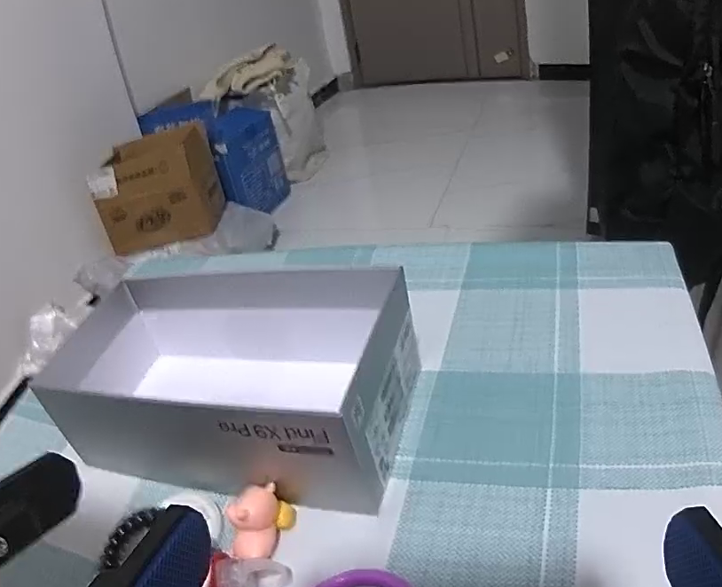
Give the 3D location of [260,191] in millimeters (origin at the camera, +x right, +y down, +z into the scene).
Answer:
(-278, -278, 1462)

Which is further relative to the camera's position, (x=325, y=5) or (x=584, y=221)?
(x=325, y=5)

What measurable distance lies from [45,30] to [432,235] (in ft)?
3.483

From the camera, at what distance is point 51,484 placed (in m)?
0.123

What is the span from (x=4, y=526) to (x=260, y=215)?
4.225 feet

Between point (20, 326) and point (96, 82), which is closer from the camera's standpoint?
point (20, 326)

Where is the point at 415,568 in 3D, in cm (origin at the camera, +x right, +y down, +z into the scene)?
(1.9, 10.7, 19.3)

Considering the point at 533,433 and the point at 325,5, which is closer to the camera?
the point at 533,433

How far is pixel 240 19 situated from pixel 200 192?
3.237 ft

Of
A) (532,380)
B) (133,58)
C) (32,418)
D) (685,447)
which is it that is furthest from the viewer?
(133,58)

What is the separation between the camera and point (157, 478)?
0.257 meters

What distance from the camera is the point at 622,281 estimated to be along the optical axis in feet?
1.026

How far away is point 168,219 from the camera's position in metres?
1.175

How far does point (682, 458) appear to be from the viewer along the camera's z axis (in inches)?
7.86

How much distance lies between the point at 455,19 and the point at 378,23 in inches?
14.41

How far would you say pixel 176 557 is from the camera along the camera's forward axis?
0.286ft

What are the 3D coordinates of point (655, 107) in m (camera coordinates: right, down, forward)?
(0.248, -0.170, 0.408)

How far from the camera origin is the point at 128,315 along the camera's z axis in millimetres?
323

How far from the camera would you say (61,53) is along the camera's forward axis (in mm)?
1066

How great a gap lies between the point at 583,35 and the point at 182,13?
1672 mm

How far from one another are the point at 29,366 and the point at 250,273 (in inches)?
39.43

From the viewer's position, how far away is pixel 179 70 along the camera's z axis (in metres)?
1.498

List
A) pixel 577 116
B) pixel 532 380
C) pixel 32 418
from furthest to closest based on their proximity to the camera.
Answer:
pixel 577 116
pixel 32 418
pixel 532 380
